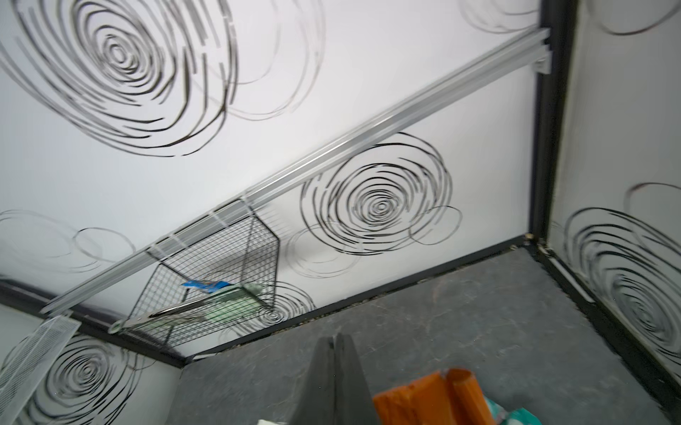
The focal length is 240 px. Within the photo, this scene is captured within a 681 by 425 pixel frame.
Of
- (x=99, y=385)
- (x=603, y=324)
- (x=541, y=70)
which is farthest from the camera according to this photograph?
(x=99, y=385)

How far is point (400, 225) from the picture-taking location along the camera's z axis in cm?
56.7

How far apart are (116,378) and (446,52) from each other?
1140mm

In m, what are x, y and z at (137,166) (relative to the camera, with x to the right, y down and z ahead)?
(-0.353, -0.074, 0.429)

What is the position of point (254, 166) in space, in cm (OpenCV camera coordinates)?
(-14.6, -7.6, 44.2)

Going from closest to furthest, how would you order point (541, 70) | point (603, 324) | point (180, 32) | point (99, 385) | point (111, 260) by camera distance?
1. point (180, 32)
2. point (541, 70)
3. point (603, 324)
4. point (111, 260)
5. point (99, 385)

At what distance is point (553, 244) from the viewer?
1.852 ft

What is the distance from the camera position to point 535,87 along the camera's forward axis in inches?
15.12

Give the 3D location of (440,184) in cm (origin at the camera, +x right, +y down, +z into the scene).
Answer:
(22.5, -5.1, 49.7)

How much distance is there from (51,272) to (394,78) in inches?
35.21

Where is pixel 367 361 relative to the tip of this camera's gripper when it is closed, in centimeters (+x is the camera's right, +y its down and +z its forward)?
(8.3, 28.6, 47.0)

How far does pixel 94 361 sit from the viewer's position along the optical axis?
69.2 cm

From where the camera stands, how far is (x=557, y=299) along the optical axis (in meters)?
0.47

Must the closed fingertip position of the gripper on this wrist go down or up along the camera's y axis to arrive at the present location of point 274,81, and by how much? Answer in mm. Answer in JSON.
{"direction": "up", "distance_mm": 233}

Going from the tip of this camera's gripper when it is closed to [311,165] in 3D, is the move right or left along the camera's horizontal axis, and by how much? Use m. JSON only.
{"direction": "left", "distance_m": 0.036}

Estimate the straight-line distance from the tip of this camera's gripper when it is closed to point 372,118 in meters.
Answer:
0.36

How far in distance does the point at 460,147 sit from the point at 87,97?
0.61m

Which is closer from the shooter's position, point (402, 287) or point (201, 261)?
point (201, 261)

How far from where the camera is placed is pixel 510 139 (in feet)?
1.45

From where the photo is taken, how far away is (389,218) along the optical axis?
0.55m

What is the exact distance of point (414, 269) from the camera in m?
0.66

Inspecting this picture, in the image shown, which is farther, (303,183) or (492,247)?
(492,247)

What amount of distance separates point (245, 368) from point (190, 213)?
49.0 centimetres

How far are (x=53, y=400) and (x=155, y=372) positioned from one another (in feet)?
0.81

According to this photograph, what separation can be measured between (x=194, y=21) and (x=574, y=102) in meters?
0.56

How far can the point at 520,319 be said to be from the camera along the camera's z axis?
47.7cm

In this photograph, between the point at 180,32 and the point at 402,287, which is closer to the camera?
the point at 180,32
